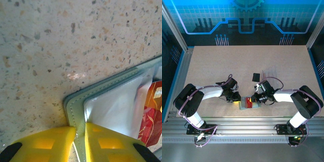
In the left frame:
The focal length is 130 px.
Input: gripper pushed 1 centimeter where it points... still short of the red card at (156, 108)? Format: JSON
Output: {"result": true}
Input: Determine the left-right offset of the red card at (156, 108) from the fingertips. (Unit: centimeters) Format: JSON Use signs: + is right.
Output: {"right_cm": 7.1}
